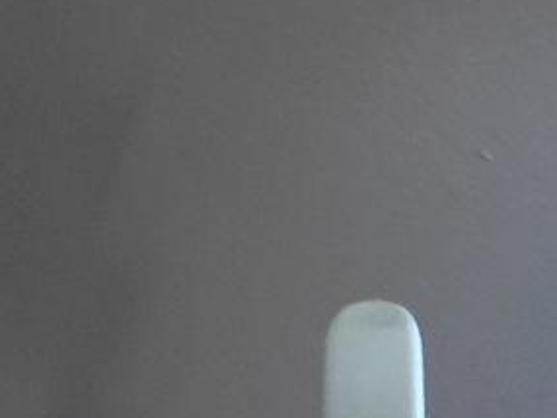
**Please tell me the depth of point column 468, row 92 as seen from the camera.**
30 cm

**In this image, which is closer: point column 67, row 47 or point column 491, row 61?**
point column 67, row 47

**How far is point column 185, row 142 from where the picture was taken?**
26 cm

**Point column 69, row 212 or point column 382, row 49, which one's closer?**
point column 69, row 212

**I need to know: is point column 265, row 329 over 20 cm from the camera?**
yes

**Point column 185, row 142 from point column 382, row 49, distance?**
7 cm

